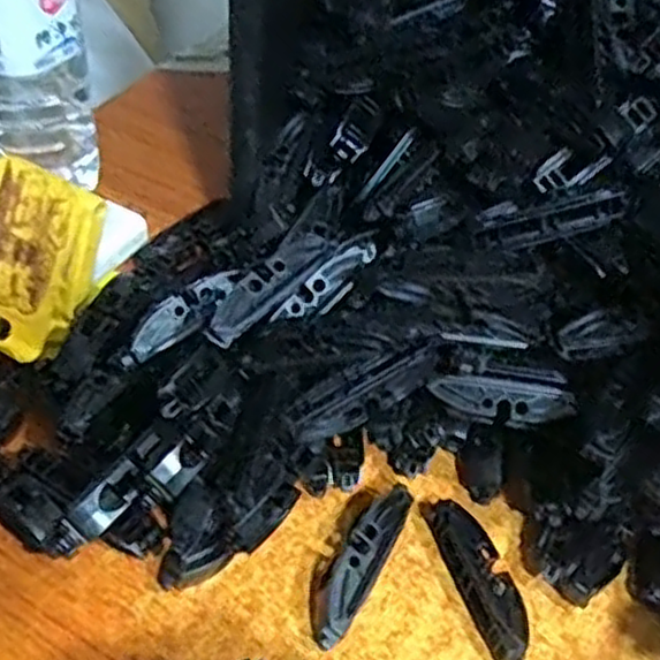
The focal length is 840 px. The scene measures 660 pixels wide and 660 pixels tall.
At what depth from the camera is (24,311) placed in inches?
16.91

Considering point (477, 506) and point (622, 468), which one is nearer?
point (622, 468)

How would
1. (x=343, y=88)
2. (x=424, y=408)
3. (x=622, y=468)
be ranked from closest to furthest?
(x=622, y=468)
(x=424, y=408)
(x=343, y=88)

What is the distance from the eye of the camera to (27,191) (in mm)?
416

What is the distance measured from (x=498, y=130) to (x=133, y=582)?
0.274 m

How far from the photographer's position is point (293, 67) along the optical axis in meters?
0.458

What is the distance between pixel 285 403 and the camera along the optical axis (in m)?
0.384

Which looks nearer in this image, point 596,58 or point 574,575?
point 574,575

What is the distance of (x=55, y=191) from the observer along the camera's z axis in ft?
1.352

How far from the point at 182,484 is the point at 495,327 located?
0.157m

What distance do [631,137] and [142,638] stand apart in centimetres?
32.8

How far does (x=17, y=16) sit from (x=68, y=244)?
0.440 feet

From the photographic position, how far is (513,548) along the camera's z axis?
40.3 centimetres

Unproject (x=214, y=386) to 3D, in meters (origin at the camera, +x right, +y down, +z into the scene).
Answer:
(-0.053, 0.026, 0.393)

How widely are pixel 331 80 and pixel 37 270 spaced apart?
18.7cm

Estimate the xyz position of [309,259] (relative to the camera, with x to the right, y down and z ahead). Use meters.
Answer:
(-0.010, -0.035, 0.414)

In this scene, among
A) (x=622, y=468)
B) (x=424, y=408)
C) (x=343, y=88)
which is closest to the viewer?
(x=622, y=468)

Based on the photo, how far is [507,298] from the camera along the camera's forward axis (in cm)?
39.0

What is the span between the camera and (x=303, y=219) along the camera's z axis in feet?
1.429

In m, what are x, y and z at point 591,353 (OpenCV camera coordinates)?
(0.123, 0.011, 0.395)

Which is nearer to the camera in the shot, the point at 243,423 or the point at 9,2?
the point at 243,423

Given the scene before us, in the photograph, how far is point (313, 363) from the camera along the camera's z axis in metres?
0.387

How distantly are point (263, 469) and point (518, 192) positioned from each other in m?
0.182
